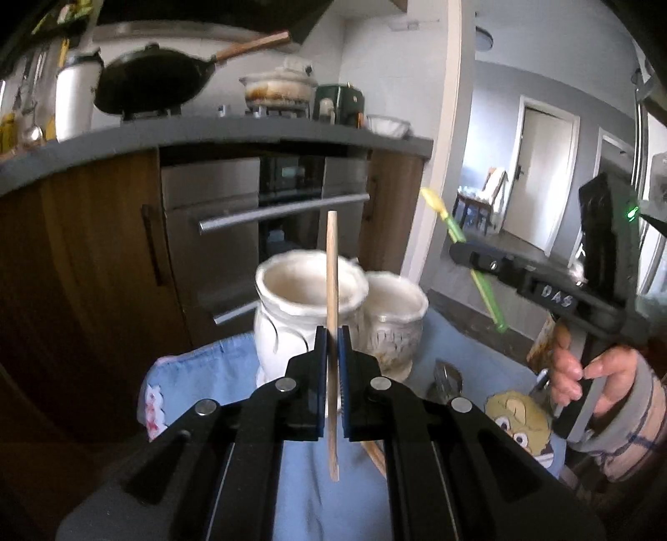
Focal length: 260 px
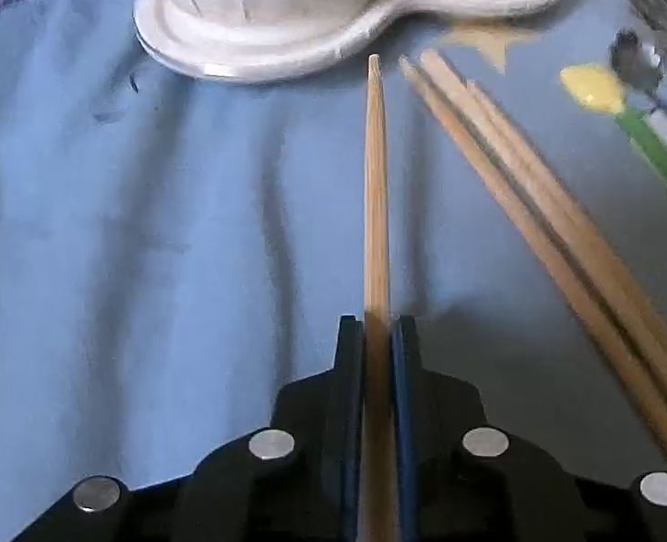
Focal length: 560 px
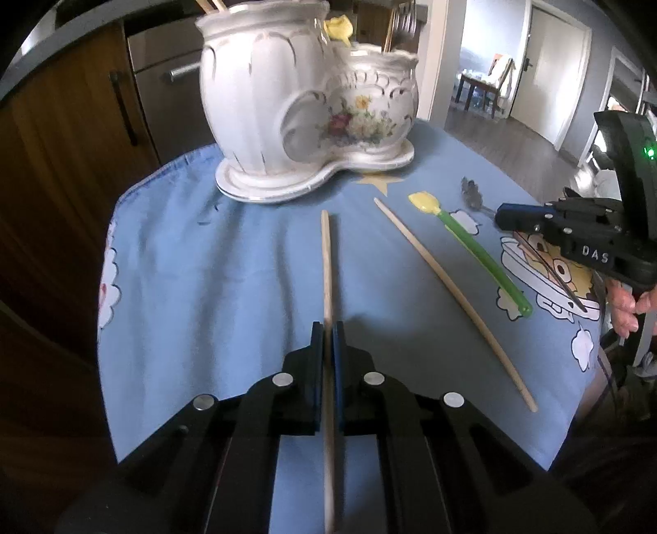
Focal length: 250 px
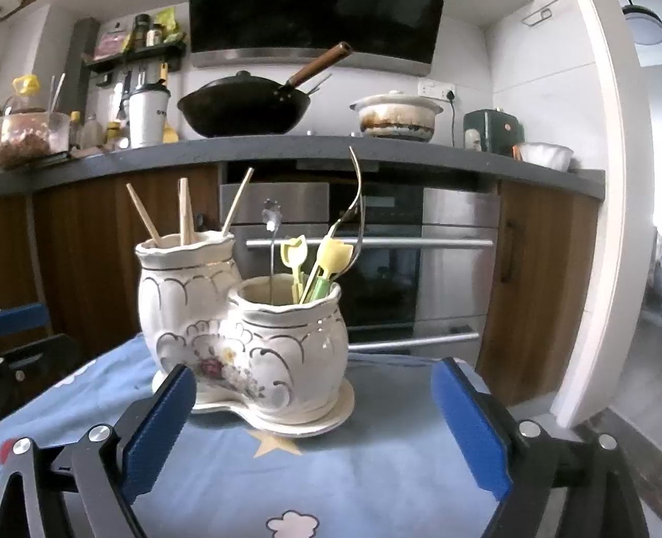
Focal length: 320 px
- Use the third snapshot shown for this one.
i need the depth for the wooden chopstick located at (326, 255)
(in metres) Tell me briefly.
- It's 0.160 meters away.
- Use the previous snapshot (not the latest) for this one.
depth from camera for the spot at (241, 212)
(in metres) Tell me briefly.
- The camera is 0.184 meters from the spot at (241, 212).
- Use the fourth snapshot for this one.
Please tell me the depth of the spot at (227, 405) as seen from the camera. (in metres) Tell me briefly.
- Looks like 0.232 meters.
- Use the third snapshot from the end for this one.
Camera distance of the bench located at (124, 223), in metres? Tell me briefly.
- I'd estimate 0.160 meters.
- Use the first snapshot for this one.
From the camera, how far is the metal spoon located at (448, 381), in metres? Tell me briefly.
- It's about 0.279 meters away.
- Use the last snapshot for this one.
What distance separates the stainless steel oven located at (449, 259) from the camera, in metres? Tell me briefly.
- Estimated at 0.642 meters.
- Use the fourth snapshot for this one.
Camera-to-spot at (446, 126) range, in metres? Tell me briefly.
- 1.125 meters from the camera.
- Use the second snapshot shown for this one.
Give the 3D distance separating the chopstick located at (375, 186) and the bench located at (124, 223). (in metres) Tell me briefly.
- Straight line: 0.076 meters.
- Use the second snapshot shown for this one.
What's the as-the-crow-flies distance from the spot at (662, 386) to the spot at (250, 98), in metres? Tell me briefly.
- ~0.163 meters
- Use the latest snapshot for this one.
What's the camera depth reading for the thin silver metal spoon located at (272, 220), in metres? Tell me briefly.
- Close to 0.274 meters.
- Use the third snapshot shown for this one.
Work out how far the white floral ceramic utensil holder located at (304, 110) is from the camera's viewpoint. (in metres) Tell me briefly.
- 0.127 meters, roughly.
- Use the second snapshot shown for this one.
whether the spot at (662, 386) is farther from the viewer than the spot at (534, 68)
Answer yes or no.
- No
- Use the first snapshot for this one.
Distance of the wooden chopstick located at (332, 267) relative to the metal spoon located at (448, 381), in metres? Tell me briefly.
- It's about 0.259 meters.
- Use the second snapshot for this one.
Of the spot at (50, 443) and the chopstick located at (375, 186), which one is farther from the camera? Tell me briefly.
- Probably the chopstick located at (375, 186).
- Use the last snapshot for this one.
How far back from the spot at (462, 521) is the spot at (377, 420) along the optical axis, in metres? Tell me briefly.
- Roughly 0.108 meters.
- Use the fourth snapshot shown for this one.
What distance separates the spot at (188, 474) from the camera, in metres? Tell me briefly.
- 0.175 meters.
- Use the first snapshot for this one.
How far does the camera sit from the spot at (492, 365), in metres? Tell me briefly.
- It's 0.312 meters away.
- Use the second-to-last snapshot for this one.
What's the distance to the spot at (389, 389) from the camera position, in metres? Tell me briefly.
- Its depth is about 0.071 meters.
